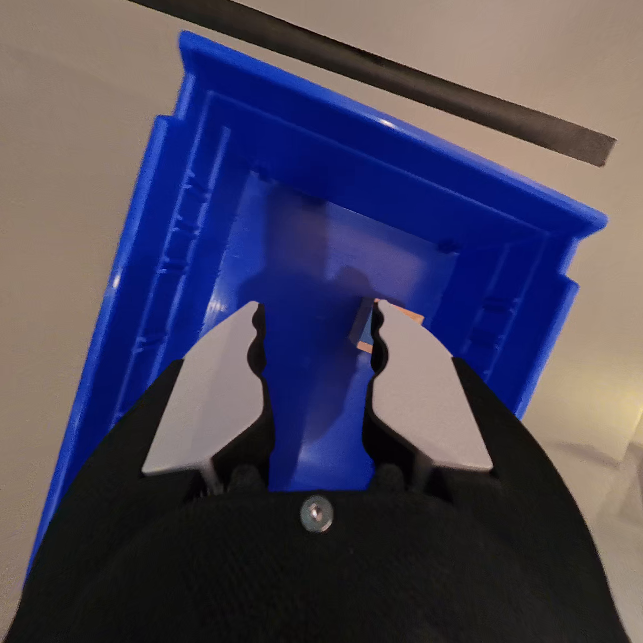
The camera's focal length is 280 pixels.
Question: Give the depth of the blue bin seen at (x=384, y=149) relative to the camera.
(A) 63.4cm
(B) 29.7cm
(C) 6.5cm
(D) 13.9cm
Answer: D

Question: What's the depth of pixel (x=530, y=408) in this frame?
(A) 13.5cm
(B) 26.1cm
Answer: B

Question: What's the distance to the dark strip seen at (x=455, y=102) from the camera position?
(A) 31.2cm
(B) 22.1cm
Answer: B

Question: For this image, determine the depth of pixel (x=11, y=425).
(A) 13.0cm
(B) 23.1cm
Answer: B

Question: Let me know the depth of pixel (x=378, y=254).
(A) 23.0cm
(B) 50.6cm
Answer: A

Question: From the camera, how far is pixel (x=464, y=264)?
(A) 13.5cm
(B) 36.7cm
(C) 22.3cm
(D) 8.2cm
Answer: C

Question: Report the point-to-point distance between the blue bin seen at (x=384, y=149) and pixel (x=530, y=408).
(A) 26.4cm
(B) 12.7cm
Answer: A

Question: At what distance from the camera does pixel (x=349, y=380) appear?
(A) 24.4cm
(B) 14.2cm
Answer: A

